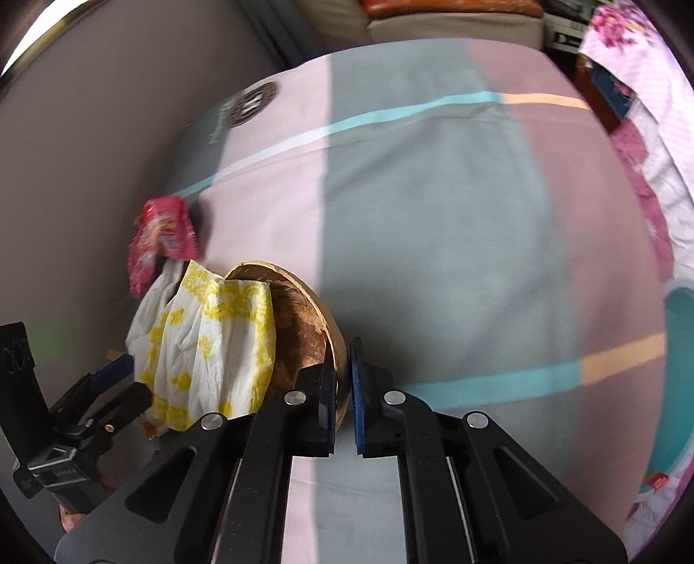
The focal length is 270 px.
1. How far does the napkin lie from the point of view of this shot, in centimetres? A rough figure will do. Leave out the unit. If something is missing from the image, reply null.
13
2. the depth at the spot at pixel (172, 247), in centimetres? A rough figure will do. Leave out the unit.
20
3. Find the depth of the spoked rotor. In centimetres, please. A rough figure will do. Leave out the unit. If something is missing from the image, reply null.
null
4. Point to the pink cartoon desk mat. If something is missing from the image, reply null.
null
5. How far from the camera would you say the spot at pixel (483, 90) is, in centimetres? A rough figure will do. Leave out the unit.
16
